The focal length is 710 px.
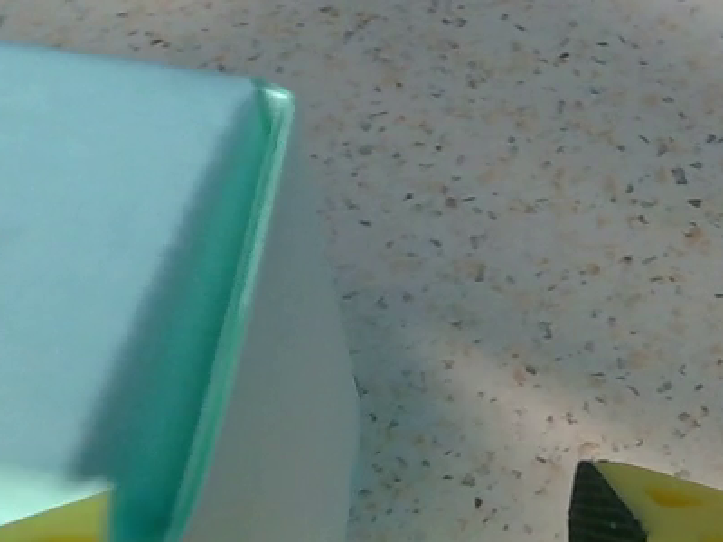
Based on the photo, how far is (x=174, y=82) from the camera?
0.07 meters

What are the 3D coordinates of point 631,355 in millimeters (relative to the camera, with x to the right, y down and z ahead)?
(67, 21, 172)

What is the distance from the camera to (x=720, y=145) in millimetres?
173

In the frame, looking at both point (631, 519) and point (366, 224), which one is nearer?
point (631, 519)

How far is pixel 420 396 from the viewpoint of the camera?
18.4 centimetres

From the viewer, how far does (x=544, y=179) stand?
0.604 feet

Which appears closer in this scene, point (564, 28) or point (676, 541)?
point (676, 541)

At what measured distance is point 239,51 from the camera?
21.4 centimetres

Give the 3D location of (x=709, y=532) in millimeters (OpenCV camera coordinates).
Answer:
(34, 26, 69)

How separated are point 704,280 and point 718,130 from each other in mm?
39

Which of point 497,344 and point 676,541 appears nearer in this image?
point 676,541

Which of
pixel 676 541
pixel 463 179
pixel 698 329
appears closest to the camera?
pixel 676 541

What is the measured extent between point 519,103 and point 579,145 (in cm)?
2.0

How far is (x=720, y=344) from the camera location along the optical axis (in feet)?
0.55

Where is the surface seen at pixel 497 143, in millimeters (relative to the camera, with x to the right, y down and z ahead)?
(37, -35, 189)

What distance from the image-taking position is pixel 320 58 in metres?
0.21

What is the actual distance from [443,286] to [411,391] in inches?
1.12

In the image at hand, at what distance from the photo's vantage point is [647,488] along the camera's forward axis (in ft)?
0.26

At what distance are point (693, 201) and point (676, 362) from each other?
0.04 metres

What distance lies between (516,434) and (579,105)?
0.287 feet

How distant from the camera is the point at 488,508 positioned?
0.18m

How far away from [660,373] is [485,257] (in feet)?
0.17

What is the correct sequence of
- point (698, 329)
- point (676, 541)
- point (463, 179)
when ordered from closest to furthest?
1. point (676, 541)
2. point (698, 329)
3. point (463, 179)
